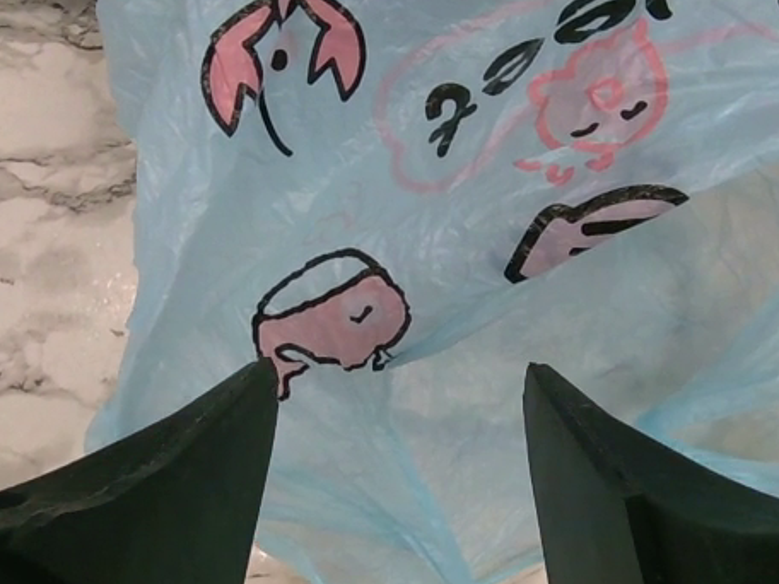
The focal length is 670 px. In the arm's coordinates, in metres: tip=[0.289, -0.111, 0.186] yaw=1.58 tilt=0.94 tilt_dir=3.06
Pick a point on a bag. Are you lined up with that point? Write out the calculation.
Bag: pixel (402, 93)
Going straight down, the gripper lands at: (388, 371)
Gap right in the image ≈ 0.005 m
Gap up in the image ≈ 0.084 m
Image right, in the arm's axes = (cos(yaw), sin(yaw)) = (cos(1.58), sin(1.58)) = (-0.009, 1.000)
Image up, in the arm's axes = (-sin(yaw), cos(yaw)) = (-1.000, -0.009)
Move = gap right × image right + gap up × image up = 0.005 × (-0.009, 1.000) + 0.084 × (-1.000, -0.009) = (-0.084, 0.004) m
Goal = tip + move = (0.289, -0.111) + (-0.084, 0.004) = (0.205, -0.107) m
Distance to move = √((-0.084)² + 0.004²) = 0.084 m
Lined up (within 0.02 m)? 0.084 ≥ 0.02, so no
